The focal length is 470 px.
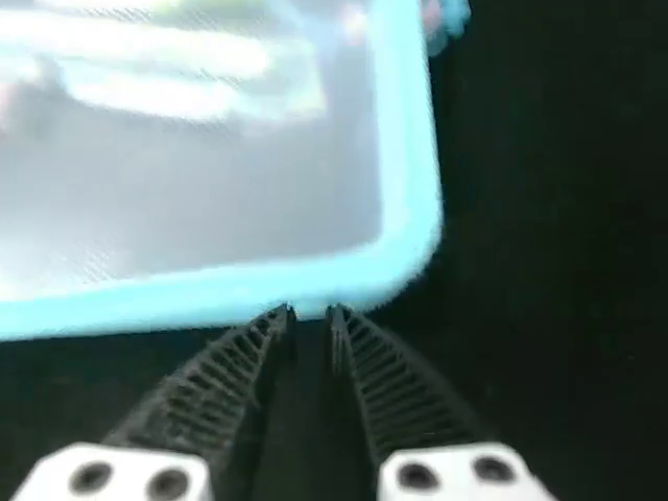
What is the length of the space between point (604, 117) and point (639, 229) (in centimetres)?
4.2

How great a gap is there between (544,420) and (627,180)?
0.089 meters

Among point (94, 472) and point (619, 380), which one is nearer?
point (94, 472)

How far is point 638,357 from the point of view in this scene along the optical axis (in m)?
0.160

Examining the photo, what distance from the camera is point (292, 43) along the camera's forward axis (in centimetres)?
17.3

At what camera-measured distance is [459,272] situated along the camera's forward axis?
16.4 centimetres

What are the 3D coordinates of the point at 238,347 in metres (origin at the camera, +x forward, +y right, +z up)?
(0.114, -0.021, -0.024)

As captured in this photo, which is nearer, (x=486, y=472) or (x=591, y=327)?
(x=486, y=472)

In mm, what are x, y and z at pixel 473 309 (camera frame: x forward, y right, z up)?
(162, 50, -22)

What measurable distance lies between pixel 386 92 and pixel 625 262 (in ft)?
0.334

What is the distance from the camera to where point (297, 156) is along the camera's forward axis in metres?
0.167

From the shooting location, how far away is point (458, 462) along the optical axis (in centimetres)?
7.9

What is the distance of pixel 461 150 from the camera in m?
0.171

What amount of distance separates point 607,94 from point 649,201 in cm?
4.2

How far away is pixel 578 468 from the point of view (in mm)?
154

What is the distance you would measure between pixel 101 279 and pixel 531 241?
147 millimetres

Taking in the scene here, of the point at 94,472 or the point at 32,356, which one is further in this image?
the point at 32,356

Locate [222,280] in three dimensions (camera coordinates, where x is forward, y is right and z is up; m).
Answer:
(0.140, -0.031, -0.010)

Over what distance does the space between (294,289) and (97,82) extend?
10.5cm

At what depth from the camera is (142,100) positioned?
6.63 inches

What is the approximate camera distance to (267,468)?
0.495ft
